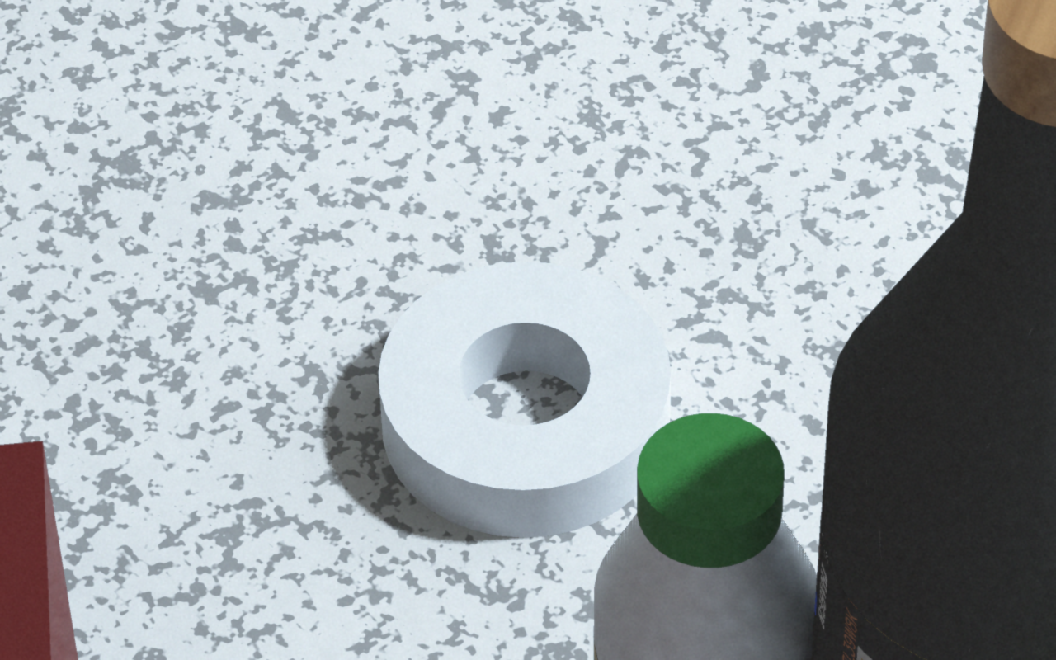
For the spot at [448, 504] versus the spot at [809, 605], the deeper object is the spot at [448, 504].
Between the spot at [603, 256] and the spot at [648, 618], the one that comes first in depth is the spot at [648, 618].
Measured from the camera, the farther of the spot at [629, 567] and the spot at [732, 78] is the spot at [732, 78].
The spot at [878, 638] lies at roughly 0.858 meters from the camera.
